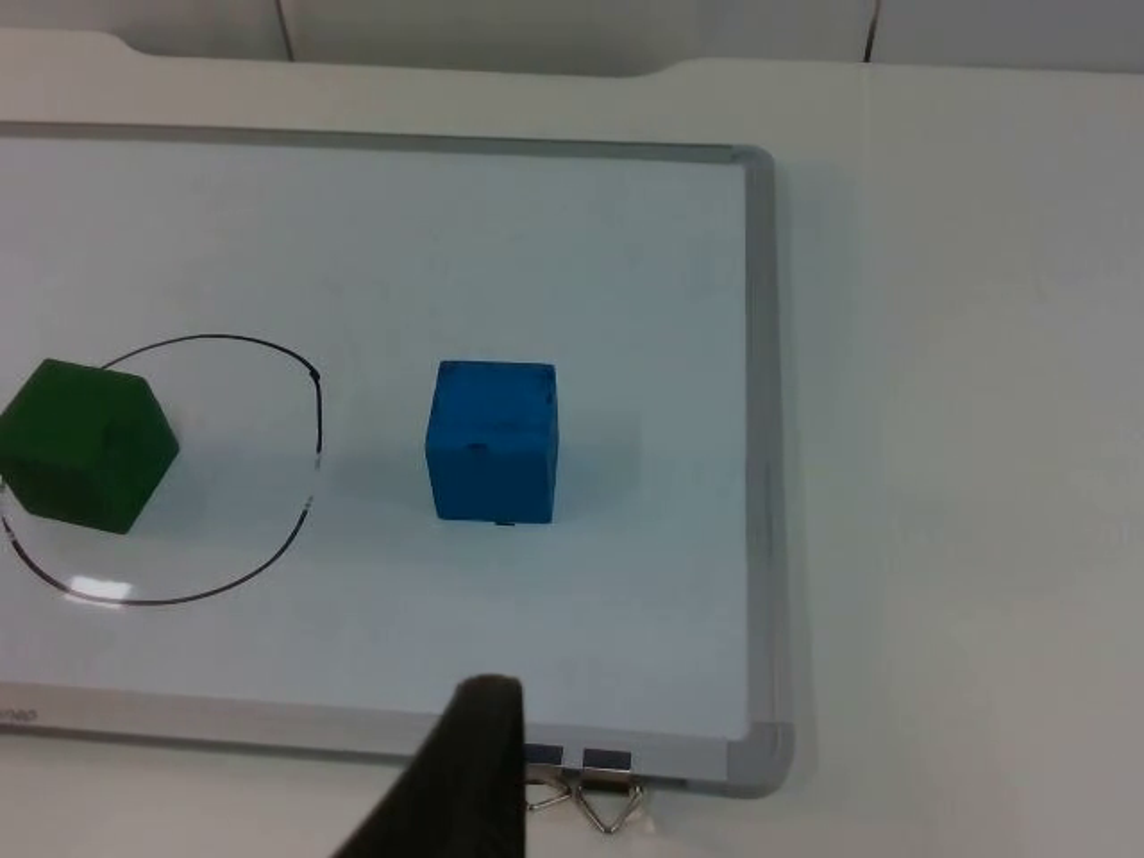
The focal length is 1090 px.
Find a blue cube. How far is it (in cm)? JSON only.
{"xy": [496, 444], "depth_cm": 42.7}
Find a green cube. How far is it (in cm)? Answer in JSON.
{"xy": [83, 444], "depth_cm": 43.8}
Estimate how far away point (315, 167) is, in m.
0.639
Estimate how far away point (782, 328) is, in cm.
54.9
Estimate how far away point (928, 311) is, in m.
0.554
